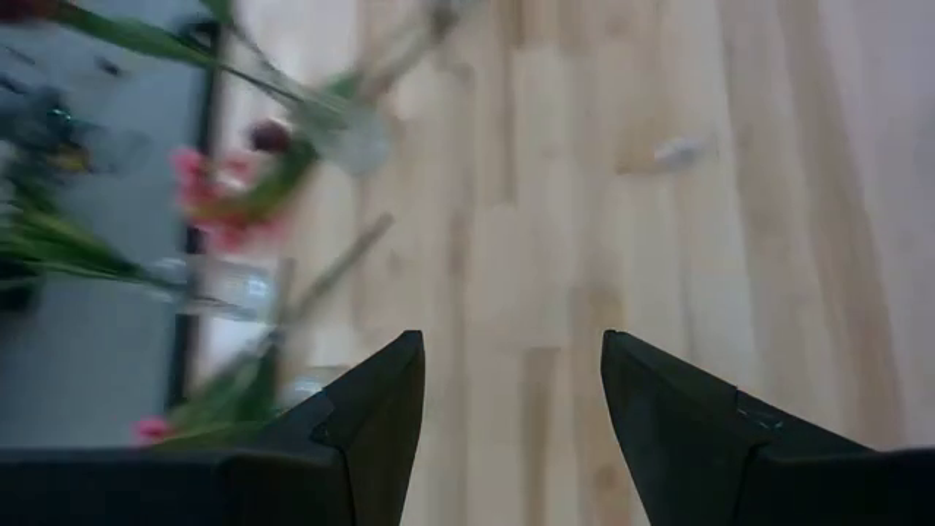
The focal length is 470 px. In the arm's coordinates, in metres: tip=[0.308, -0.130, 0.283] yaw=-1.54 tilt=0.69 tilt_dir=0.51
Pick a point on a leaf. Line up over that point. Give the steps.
Leaf: at (135, 35)
Spot straight below the gripper: (618, 377)
Gap right in the image ~ -0.247 m
Gap up in the image ~ 0.200 m
Image right, in the arm's axes = (cos(yaw), sin(yaw)) = (cos(-1.54), sin(-1.54)) = (0.031, -1.000)
Image up, in the arm's axes = (-sin(yaw), cos(yaw)) = (1.000, 0.031)
Move = gap right * image right + gap up * image up = -0.247 * (0.031, -1.000) + 0.200 * (1.000, 0.031) = (0.192, 0.253) m
New position = tip + move = (0.308, -0.130) + (0.192, 0.253) = (0.500, 0.123) m
Length of the move = sqrt(0.192**2 + 0.253**2) = 0.318 m
Lined up before the move (within 0.02 m)? 0.318 >= 0.02, so no
